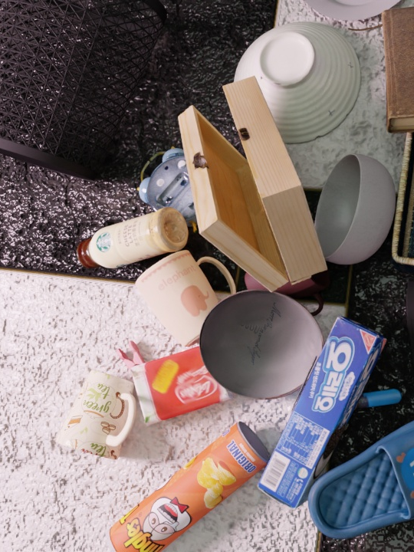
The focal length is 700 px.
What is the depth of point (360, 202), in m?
0.82
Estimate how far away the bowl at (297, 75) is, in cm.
92.7
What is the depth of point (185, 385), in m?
0.87
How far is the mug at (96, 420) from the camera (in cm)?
88.0
